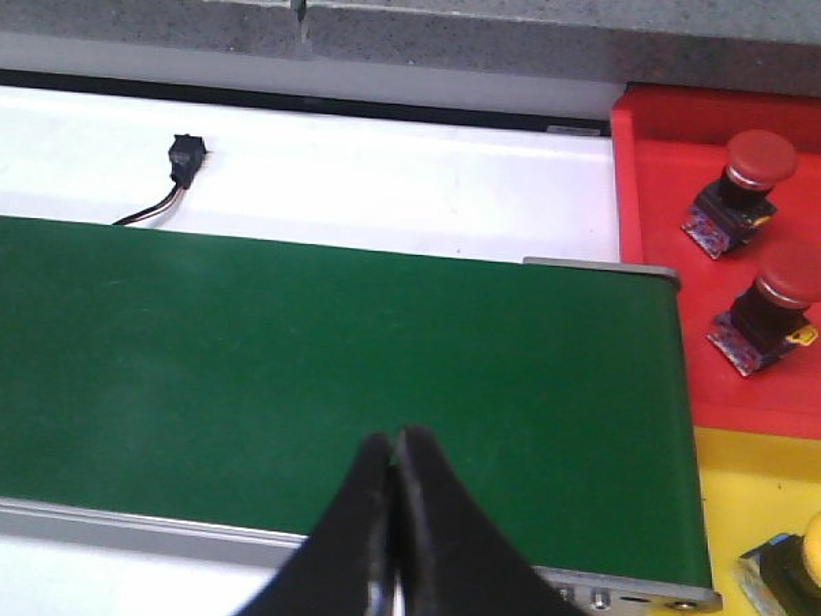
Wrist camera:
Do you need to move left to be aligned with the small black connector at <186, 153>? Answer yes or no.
yes
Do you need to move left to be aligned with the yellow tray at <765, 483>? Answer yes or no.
no
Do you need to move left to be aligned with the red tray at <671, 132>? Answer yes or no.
no
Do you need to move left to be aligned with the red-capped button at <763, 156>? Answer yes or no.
no
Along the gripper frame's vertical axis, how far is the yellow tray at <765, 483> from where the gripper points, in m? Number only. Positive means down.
0.139
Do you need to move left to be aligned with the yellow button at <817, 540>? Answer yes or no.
no
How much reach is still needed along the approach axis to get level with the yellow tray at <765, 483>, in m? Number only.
0.196
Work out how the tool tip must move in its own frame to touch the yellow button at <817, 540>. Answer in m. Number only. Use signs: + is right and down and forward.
0.162, 0.109, 0.117
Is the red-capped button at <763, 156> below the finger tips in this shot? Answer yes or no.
no
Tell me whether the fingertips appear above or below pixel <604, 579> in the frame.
above
